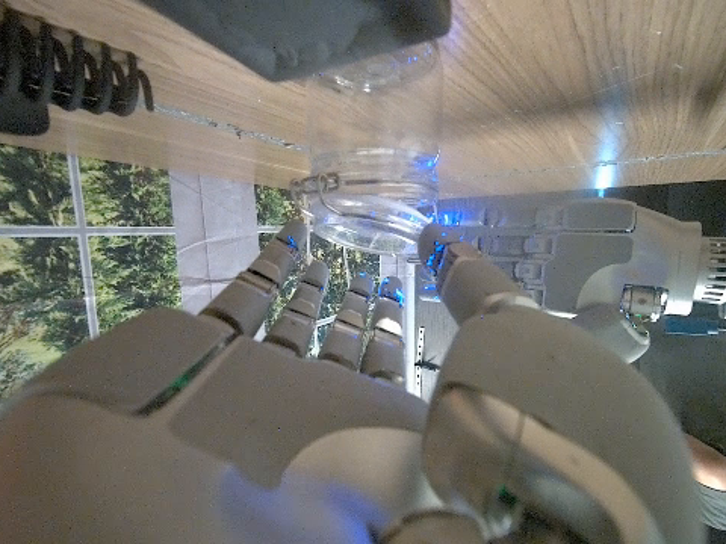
nearer the camera? the surface at (x=118, y=160) or the surface at (x=96, y=83)
A: the surface at (x=118, y=160)
B: the surface at (x=96, y=83)
B
Camera-to-surface at (x=561, y=171) range?
A: 25.8 centimetres
B: 48.9 centimetres
C: 13.6 centimetres
B
Roughly how far is the surface at (x=118, y=160) from the surface at (x=561, y=171) in the actual scene?
A: 60.9 centimetres
B: 94.0 centimetres
A
